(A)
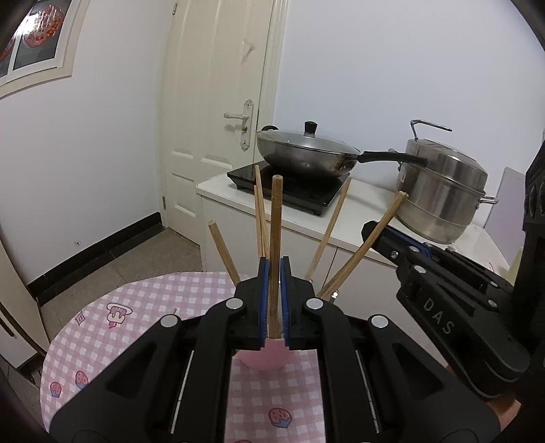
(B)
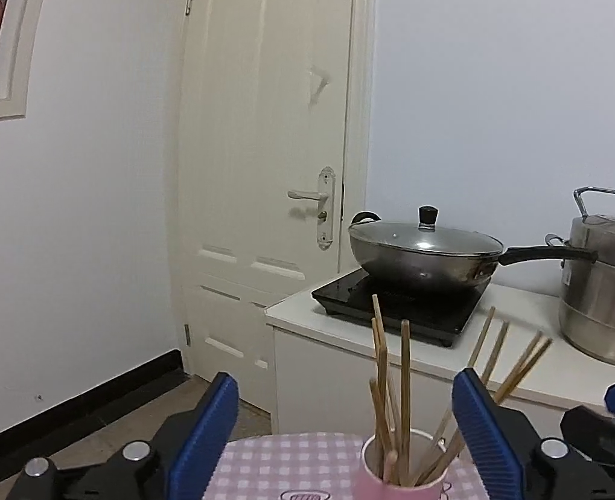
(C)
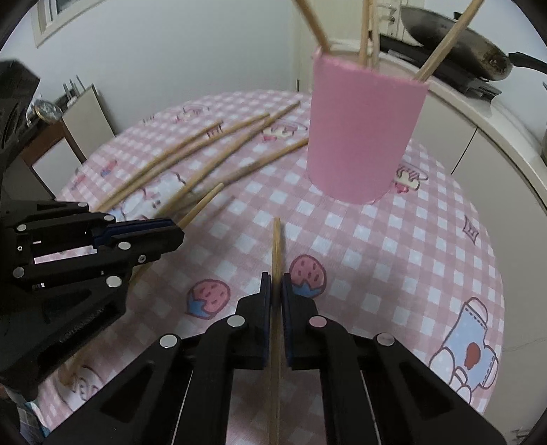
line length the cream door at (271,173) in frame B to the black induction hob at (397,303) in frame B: 30.0 in
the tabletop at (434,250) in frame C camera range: 5.6 in
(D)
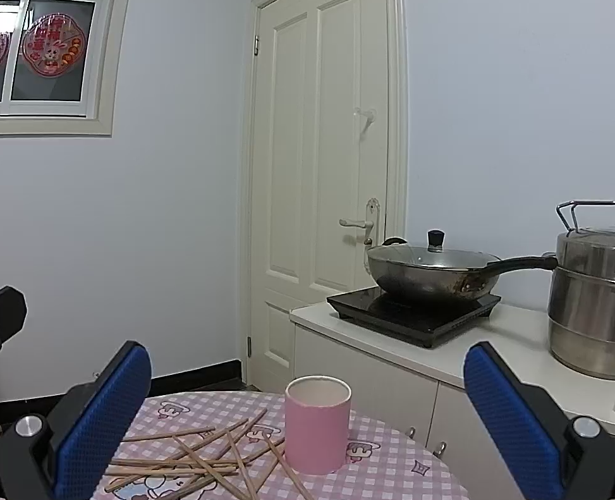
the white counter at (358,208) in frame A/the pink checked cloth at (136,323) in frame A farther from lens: The white counter
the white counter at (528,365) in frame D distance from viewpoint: 23.4 in
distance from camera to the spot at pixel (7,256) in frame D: 50.6 in
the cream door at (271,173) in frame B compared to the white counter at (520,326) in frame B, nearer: The white counter
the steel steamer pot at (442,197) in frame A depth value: 15.5 in
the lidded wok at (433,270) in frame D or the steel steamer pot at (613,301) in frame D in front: The steel steamer pot
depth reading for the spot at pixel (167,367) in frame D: 71.8 in
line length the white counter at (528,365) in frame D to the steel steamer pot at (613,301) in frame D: 7.5 in
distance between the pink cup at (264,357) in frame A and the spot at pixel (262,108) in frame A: 36.9 in
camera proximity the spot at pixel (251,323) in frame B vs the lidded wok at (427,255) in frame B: The lidded wok at (427,255) in frame B
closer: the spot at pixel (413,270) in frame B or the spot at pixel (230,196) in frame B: The spot at pixel (413,270) in frame B
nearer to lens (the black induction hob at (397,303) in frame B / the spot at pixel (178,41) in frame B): The black induction hob at (397,303) in frame B
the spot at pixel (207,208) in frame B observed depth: 58.2 in
